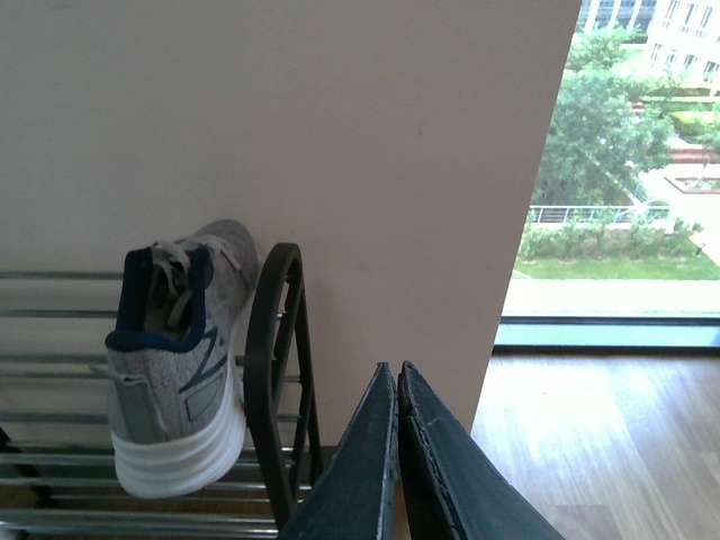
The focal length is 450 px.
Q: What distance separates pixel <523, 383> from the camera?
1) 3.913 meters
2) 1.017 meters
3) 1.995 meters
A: 2)
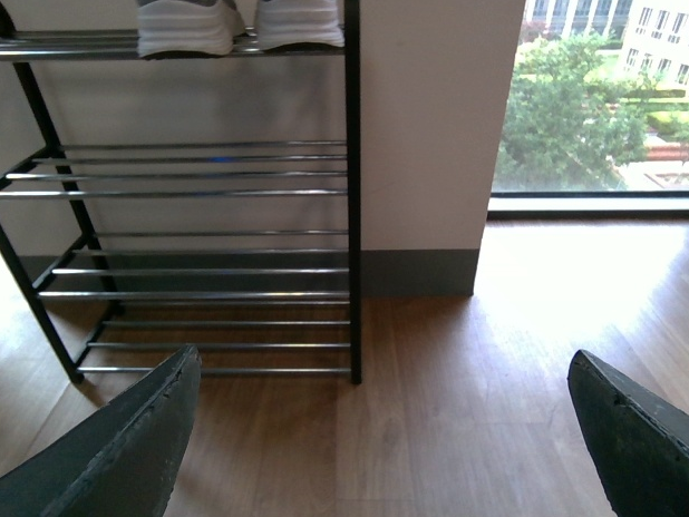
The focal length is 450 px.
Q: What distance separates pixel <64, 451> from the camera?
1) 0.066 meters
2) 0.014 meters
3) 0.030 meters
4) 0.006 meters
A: 1)
